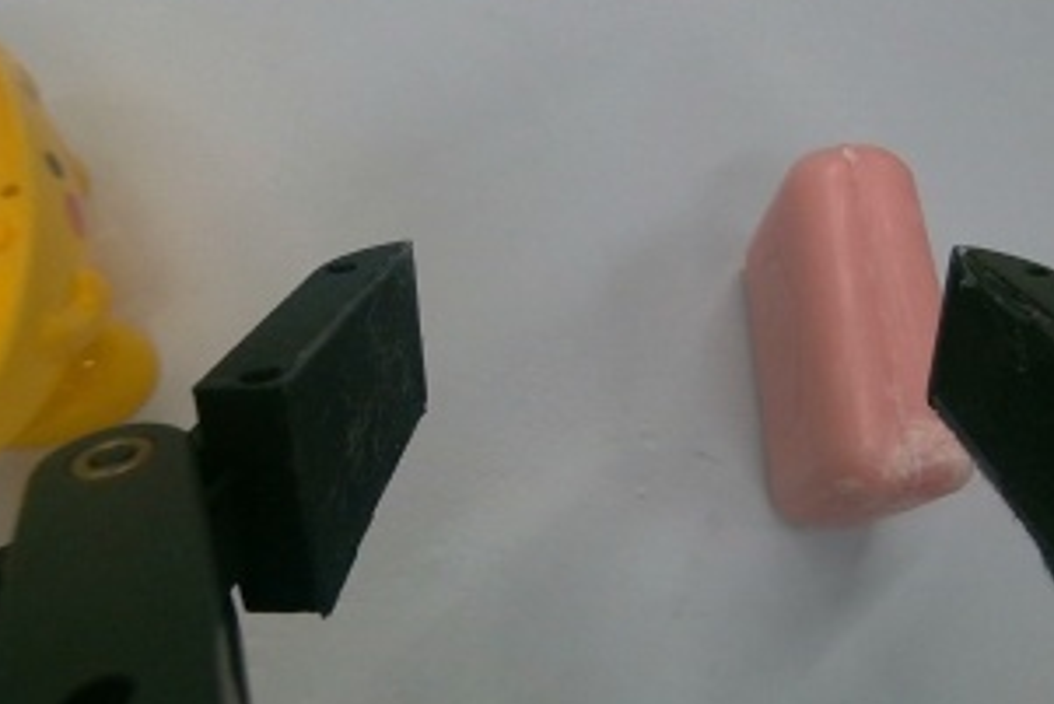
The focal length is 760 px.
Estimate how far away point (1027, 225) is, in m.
0.23
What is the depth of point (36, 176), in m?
0.14
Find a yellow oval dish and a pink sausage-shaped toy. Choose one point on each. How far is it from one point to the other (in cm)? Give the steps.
Yellow oval dish: at (19, 373), depth ≈ 13.5 cm
Pink sausage-shaped toy: at (863, 457), depth ≈ 14.1 cm
Difference in the image plane ≈ 15.4 cm
Depth difference = 14.1 − 13.5 = 0.6 cm
Distance = √(difference in the image plane² + depth difference²) = √(15.4² + 0.6²) = 15.4 cm
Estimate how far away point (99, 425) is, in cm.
17.5
